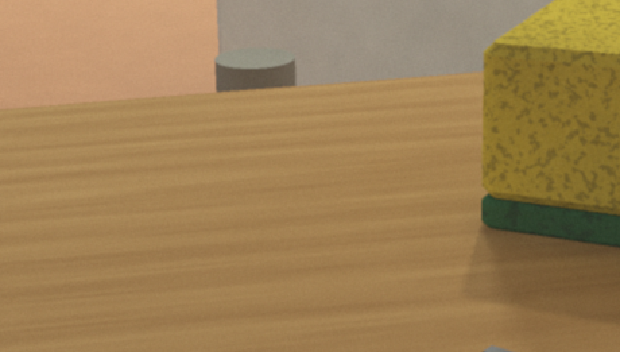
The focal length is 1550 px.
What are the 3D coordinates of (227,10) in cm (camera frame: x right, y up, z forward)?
(-5.4, 10.8, 100.9)

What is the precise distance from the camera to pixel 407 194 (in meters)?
0.31

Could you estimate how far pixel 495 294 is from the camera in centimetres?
26.6

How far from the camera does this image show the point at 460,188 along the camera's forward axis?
1.041ft

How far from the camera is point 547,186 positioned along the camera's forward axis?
28.6cm

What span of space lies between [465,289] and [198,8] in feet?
4.37

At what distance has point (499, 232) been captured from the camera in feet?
0.96

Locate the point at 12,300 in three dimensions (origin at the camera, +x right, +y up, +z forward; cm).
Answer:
(-5.2, -2.2, 26.9)

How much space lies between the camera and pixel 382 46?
924 millimetres

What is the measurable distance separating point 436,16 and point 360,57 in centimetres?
6.7

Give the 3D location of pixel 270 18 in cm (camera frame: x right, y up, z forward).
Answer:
(-2.5, 10.0, 98.3)

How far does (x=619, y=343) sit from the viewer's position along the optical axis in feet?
0.81

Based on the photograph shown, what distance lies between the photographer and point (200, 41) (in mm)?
1452

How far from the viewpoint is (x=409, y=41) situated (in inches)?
35.74
